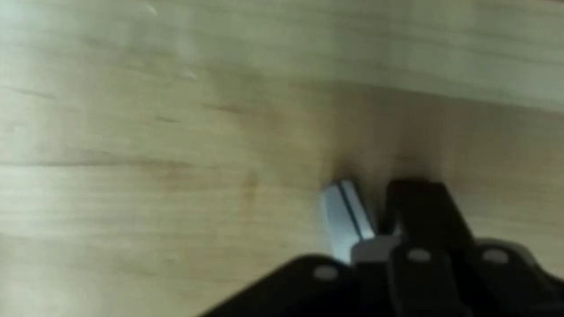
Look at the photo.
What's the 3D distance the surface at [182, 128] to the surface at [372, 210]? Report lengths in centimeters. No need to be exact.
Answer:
5 centimeters
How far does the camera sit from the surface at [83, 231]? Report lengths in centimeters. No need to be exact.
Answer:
18 centimeters
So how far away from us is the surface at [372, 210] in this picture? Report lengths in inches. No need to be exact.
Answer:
7 inches
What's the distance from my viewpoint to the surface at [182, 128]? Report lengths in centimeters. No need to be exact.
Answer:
17 centimeters
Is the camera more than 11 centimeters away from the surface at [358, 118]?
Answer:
Yes
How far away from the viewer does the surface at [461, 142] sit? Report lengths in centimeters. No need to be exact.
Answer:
17 centimeters
